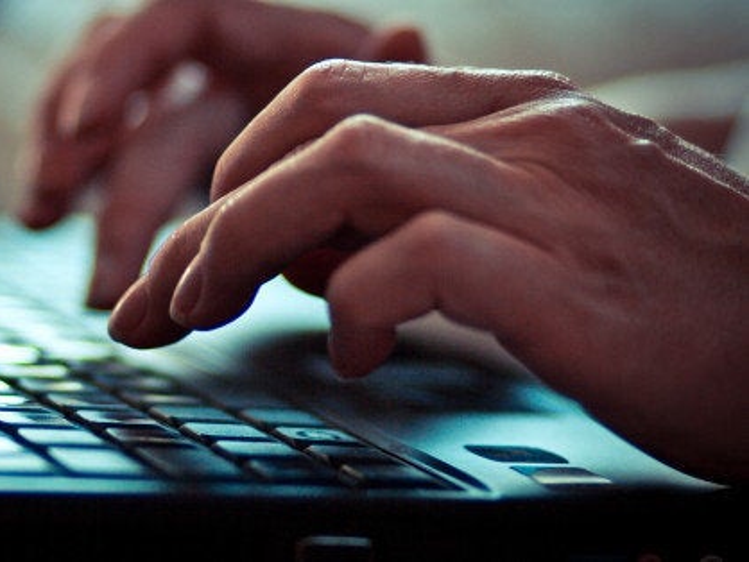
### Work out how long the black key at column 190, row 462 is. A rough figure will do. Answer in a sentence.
The estimated length of the black key at column 190, row 462 is 2 cm.

